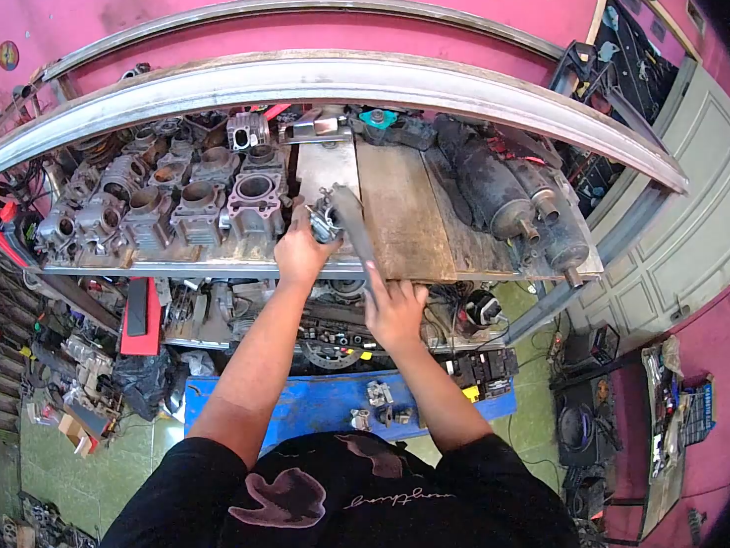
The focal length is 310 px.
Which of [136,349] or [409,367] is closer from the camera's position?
[409,367]

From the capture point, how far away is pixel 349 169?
71.4 centimetres

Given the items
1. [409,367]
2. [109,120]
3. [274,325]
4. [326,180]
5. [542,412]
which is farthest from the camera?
[542,412]

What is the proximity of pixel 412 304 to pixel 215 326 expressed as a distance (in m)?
0.83

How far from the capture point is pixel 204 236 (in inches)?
21.16

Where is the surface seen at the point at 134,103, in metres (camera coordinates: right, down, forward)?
(-0.230, -0.183, 0.212)

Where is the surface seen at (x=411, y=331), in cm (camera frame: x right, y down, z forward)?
(7.9, 9.5, 50.1)

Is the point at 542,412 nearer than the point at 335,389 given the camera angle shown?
No

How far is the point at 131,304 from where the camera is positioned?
0.93 m

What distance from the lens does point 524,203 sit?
1.735 feet

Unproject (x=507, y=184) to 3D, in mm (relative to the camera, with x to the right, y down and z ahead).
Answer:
(289, -173, 543)

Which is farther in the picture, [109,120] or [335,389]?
[335,389]

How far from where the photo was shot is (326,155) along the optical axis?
72.5 centimetres

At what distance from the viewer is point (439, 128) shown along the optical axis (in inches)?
28.20

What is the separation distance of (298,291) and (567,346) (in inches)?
72.37

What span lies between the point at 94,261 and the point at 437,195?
2.723 feet

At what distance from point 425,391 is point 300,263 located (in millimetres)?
291

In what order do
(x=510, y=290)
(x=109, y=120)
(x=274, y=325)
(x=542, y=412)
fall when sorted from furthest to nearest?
(x=510, y=290) → (x=542, y=412) → (x=274, y=325) → (x=109, y=120)

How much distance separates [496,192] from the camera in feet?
1.80

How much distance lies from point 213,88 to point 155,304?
1003 mm

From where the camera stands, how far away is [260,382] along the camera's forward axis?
14.62 inches

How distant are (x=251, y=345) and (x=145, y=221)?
0.34 meters

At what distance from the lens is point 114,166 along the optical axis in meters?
0.51
